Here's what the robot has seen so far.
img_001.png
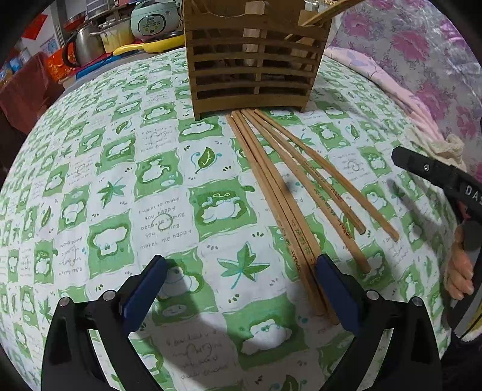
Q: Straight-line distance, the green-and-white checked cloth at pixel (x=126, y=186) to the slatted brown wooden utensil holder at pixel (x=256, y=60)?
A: 0.169 metres
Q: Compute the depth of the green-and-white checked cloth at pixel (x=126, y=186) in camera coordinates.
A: 0.137 metres
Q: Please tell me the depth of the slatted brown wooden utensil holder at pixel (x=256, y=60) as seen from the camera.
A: 0.141 metres
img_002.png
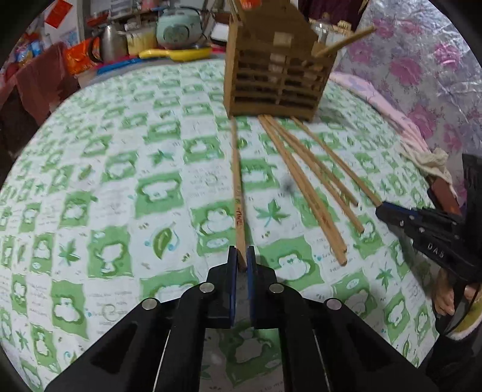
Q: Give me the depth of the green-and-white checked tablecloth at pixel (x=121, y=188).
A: 0.150 metres
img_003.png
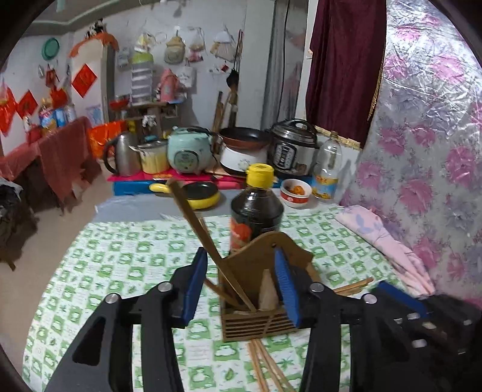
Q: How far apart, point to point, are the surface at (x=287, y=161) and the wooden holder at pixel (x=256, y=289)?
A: 0.691 metres
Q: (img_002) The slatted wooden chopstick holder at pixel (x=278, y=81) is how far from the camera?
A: 0.207 metres
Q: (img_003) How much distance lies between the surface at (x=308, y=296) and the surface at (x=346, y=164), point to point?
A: 0.830 metres
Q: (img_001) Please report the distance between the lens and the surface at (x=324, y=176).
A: 0.158 metres
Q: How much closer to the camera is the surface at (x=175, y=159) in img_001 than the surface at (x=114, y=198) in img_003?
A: 0.521 metres
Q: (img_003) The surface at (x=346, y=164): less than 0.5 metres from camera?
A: No
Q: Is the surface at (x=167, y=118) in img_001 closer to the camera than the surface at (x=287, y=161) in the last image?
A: Yes
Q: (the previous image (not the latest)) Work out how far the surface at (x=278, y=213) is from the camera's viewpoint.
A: 0.160 metres
